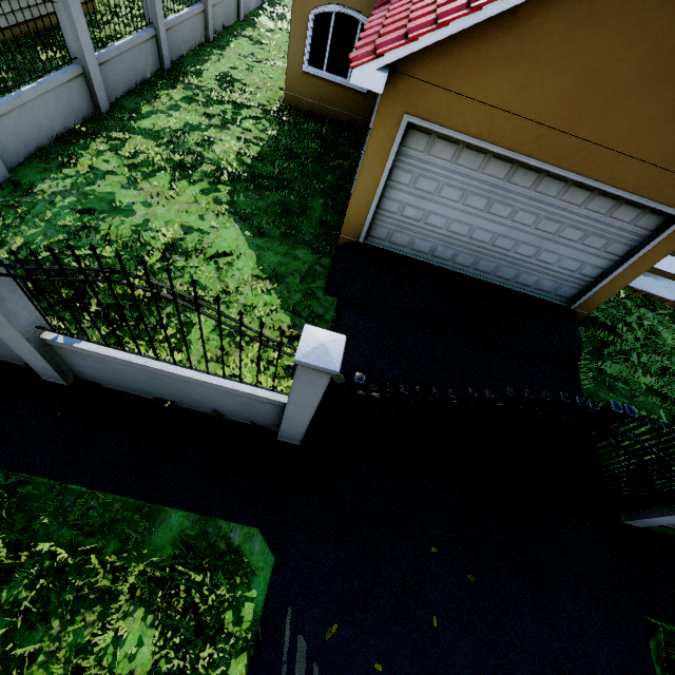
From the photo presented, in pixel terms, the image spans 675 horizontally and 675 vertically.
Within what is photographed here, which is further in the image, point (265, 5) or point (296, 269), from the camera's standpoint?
point (265, 5)

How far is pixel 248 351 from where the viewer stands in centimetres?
573

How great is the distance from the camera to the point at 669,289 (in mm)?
9656

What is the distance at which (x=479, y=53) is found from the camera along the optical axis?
4566mm

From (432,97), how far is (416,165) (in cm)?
106

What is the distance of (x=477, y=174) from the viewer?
233 inches

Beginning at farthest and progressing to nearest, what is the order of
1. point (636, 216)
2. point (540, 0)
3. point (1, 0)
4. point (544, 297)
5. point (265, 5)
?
point (265, 5), point (1, 0), point (544, 297), point (636, 216), point (540, 0)

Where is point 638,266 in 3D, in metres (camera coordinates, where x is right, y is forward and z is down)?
(5.92, 6.64, -1.40)

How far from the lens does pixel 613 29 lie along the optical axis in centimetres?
418

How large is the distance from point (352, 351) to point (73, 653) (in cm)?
500

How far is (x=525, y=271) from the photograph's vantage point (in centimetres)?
732

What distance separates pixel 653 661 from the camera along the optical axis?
461cm

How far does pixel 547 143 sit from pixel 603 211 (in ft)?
6.01

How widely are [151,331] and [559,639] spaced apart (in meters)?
7.36

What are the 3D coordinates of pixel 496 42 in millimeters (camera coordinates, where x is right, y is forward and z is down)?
(2096, 4457, -3893)

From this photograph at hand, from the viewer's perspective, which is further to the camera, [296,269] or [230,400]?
[296,269]

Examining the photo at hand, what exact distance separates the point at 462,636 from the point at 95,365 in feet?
19.2

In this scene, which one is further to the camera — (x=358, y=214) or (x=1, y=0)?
(x=1, y=0)

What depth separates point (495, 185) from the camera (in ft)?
19.7

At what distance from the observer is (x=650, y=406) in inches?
283

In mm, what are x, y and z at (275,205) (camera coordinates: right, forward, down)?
(-1455, 7961, -3122)

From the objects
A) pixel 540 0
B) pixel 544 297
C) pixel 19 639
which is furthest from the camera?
pixel 544 297

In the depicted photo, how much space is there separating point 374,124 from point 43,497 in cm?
690
